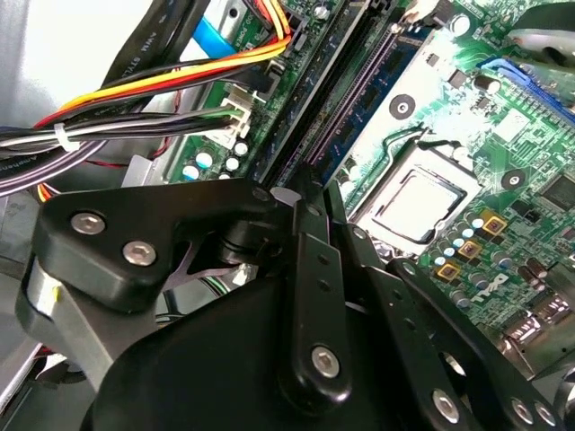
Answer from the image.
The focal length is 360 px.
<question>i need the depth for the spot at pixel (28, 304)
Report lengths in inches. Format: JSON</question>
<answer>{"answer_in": 3.0}</answer>
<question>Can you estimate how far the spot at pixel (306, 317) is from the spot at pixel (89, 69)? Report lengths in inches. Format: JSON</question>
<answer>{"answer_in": 6.5}</answer>
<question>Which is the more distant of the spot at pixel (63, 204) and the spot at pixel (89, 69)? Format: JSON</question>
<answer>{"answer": "spot at pixel (89, 69)"}</answer>
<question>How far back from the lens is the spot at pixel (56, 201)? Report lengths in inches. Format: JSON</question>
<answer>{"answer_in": 2.9}</answer>
